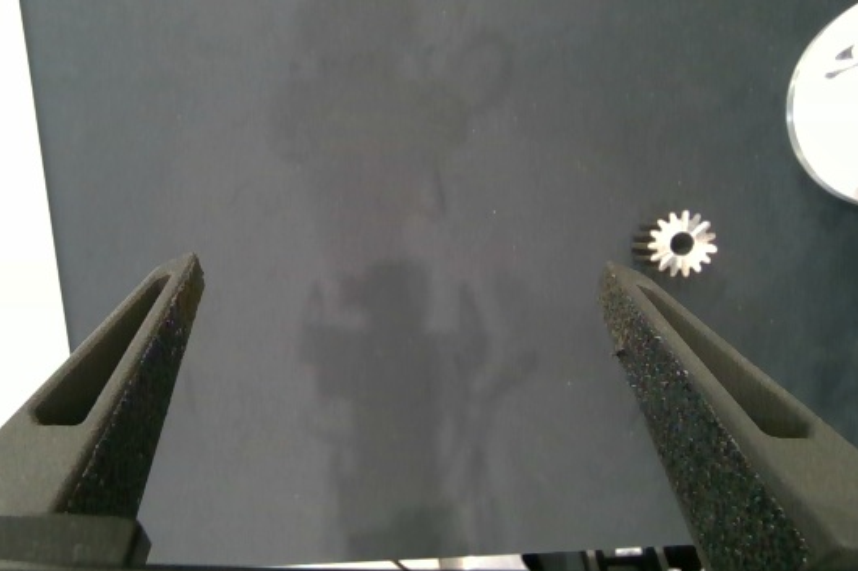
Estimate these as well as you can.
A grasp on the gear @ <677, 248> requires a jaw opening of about 1.7 inches.
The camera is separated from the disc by 13.3 inches.
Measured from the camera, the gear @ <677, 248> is 13.6 inches away.
